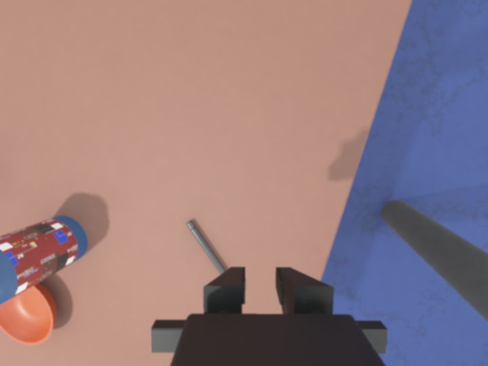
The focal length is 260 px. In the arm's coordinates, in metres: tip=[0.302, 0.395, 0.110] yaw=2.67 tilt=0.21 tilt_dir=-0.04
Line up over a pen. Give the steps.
Pen: at (205, 247)
Spot straight below the gripper: (274, 213)
Offset right in the picture: about -0.072 m
Offset up in the picture: about -0.040 m
Picture right, in the arm's axes = (cos(yaw), sin(yaw)) = (cos(2.67), sin(2.67)) = (-0.891, 0.454)
Picture up, in the arm's axes = (-sin(yaw), cos(yaw)) = (-0.454, -0.891)
Move = offset right * picture right + offset up * picture up = -0.072 * (-0.891, 0.454) + (-0.040) * (-0.454, -0.891) = (0.082, 0.003) m
Target = tip + move = (0.302, 0.395) + (0.082, 0.003) = (0.384, 0.398) m
Distance to move = sqrt(0.082^2 + 0.003^2) = 0.082 m
Lined up already (within 0.02 m)? 0.082 >= 0.02, so no
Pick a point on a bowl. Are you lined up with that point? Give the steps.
Bowl: at (29, 316)
Spot straight below the gripper: (274, 213)
Offset right in the picture: about -0.326 m
Offset up in the picture: about -0.166 m
Picture right, in the arm's axes = (cos(yaw), sin(yaw)) = (cos(2.67), sin(2.67)) = (-0.891, 0.454)
Picture up, in the arm's axes = (-sin(yaw), cos(yaw)) = (-0.454, -0.891)
Move = offset right * picture right + offset up * picture up = -0.326 * (-0.891, 0.454) + (-0.166) * (-0.454, -0.891) = (0.366, 0.000) m
Target = tip + move = (0.302, 0.395) + (0.366, 0.000) = (0.668, 0.395) m
Distance to move = sqrt(0.366^2 + 0.000^2) = 0.366 m
Lined up (within 0.02 m)? 0.366 >= 0.02, so no
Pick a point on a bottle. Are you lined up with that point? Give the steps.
Bottle: at (38, 253)
Spot straight below the gripper: (274, 213)
Offset right in the picture: about -0.227 m
Offset up in the picture: about -0.039 m
Picture right, in the arm's axes = (cos(yaw), sin(yaw)) = (cos(2.67), sin(2.67)) = (-0.891, 0.454)
Picture up, in the arm's axes = (-sin(yaw), cos(yaw)) = (-0.454, -0.891)
Move = offset right * picture right + offset up * picture up = -0.227 * (-0.891, 0.454) + (-0.039) * (-0.454, -0.891) = (0.220, -0.068) m
Target = tip + move = (0.302, 0.395) + (0.220, -0.068) = (0.522, 0.327) m
Distance to move = sqrt(0.220^2 + (-0.068)^2) = 0.230 m
Lined up (within 0.02 m)? 0.230 >= 0.02, so no
